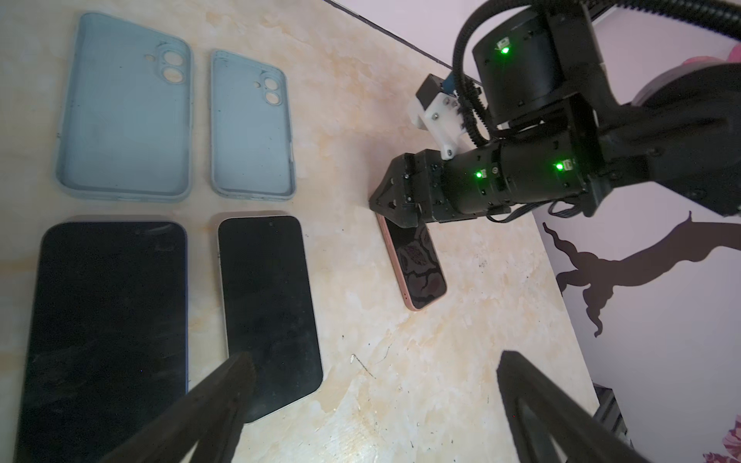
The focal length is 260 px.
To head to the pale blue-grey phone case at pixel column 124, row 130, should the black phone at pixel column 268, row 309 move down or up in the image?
up
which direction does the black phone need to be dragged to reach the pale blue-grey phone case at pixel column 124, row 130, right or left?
left
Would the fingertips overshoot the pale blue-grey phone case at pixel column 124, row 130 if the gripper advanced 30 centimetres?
yep
